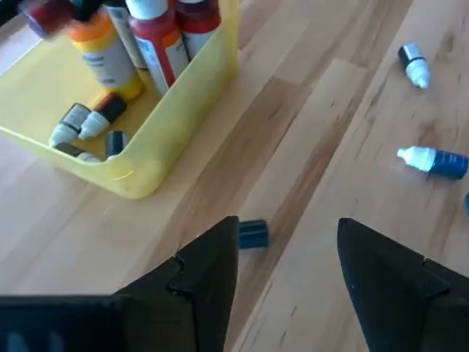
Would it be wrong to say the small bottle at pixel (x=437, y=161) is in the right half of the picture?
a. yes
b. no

b

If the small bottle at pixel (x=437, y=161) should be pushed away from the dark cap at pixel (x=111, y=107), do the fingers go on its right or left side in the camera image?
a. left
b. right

a

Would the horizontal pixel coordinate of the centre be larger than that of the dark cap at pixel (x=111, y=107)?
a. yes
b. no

a

